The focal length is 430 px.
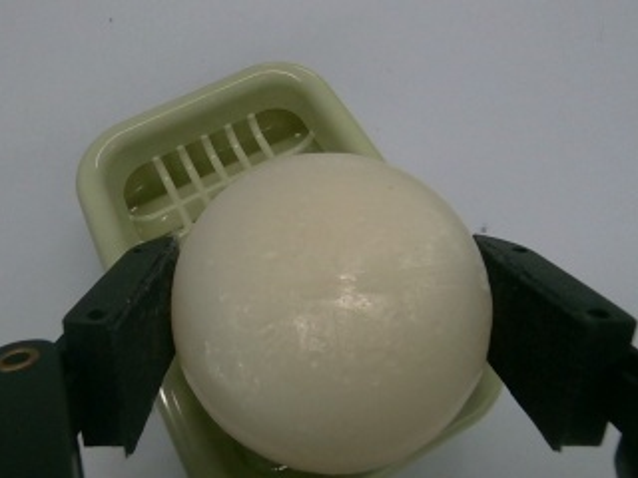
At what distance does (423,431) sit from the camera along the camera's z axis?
0.239 feet

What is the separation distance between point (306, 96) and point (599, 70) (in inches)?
5.14

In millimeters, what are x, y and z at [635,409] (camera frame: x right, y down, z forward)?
(47, 25, 68)

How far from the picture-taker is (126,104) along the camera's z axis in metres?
0.170

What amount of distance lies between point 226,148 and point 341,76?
0.064m

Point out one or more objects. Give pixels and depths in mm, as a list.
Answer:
- green slatted soap dish (158,150): 136 mm
- cream round soap (331,307): 72 mm

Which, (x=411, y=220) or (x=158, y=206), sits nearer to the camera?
(x=411, y=220)

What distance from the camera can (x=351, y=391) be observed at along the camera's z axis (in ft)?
0.226

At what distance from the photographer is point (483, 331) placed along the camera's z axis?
0.082m

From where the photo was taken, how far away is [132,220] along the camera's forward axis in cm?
13.3

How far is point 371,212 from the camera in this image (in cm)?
8.0

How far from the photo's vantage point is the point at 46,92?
6.71 inches

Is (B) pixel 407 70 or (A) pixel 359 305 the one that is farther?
(B) pixel 407 70

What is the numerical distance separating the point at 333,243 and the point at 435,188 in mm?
98

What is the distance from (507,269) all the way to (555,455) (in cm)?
8.1

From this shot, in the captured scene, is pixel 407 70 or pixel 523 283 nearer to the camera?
pixel 523 283

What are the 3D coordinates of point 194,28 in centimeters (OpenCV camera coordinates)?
(-5.5, -9.3, 18.7)

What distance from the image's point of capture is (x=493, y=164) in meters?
0.168
